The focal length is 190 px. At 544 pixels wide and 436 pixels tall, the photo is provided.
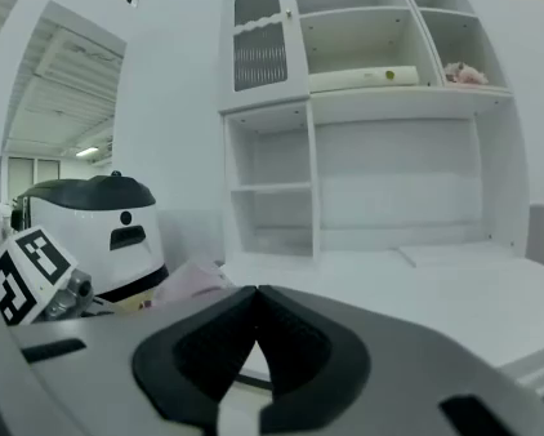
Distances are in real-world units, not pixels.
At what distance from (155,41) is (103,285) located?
5.027ft

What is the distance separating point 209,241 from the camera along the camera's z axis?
3.099 feet

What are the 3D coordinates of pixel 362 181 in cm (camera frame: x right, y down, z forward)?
(35.0, -13.4, 70.8)

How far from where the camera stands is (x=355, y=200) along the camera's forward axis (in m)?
0.73

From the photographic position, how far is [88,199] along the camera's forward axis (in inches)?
19.09

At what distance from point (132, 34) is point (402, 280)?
2.33 m

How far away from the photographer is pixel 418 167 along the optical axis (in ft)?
2.10

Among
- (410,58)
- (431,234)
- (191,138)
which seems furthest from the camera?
(191,138)

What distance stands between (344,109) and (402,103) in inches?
7.40

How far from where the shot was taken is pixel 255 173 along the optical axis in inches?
31.67

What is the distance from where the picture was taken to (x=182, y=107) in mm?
887

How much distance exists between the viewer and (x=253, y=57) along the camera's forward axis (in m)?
0.50

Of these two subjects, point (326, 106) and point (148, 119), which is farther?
point (148, 119)

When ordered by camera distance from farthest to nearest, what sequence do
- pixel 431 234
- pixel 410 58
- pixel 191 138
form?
pixel 191 138 → pixel 431 234 → pixel 410 58

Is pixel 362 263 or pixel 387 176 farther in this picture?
pixel 387 176

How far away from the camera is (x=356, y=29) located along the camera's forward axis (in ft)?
1.55

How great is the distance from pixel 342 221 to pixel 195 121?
0.85m

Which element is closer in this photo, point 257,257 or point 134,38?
point 257,257

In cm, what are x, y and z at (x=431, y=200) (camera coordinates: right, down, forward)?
(61.4, -5.0, 64.3)

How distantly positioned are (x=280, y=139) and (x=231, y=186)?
0.31 metres

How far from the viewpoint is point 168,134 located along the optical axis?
94.1cm

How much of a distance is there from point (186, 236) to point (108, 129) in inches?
161.21

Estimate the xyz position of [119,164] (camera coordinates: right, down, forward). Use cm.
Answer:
(-108.7, -35.8, 111.5)
